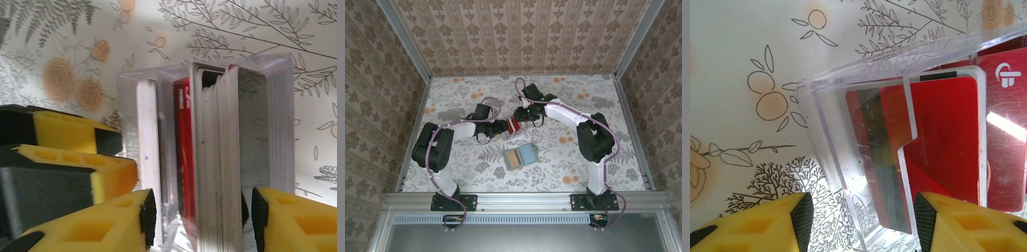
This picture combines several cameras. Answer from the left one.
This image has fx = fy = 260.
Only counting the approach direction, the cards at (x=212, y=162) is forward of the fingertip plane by 0.6 cm.
